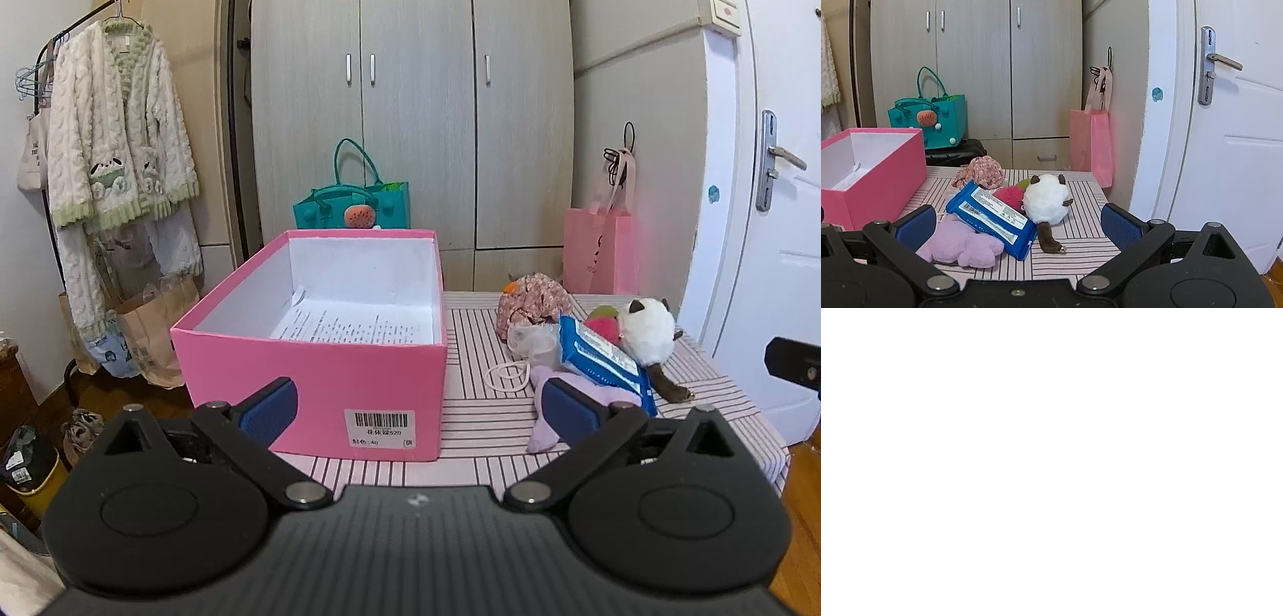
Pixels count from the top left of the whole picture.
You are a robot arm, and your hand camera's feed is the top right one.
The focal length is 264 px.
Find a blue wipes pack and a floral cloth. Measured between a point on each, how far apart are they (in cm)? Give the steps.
Blue wipes pack: pixel (991, 217), depth ~ 37.0 cm
Floral cloth: pixel (985, 173), depth ~ 47.9 cm
Gap in the image plane ~ 5.8 cm
Depth gap = 47.9 - 37.0 = 10.9 cm
Total distance = sqrt(gap in the image plane**2 + depth gap**2) = sqrt(5.8**2 + 10.9**2) = 12.3 cm
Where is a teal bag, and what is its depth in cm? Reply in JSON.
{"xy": [930, 118], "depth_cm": 102.4}
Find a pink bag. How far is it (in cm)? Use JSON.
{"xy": [1092, 147], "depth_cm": 85.9}
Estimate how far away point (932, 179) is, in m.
0.56
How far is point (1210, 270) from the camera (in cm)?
4.8
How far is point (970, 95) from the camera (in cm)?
122.5
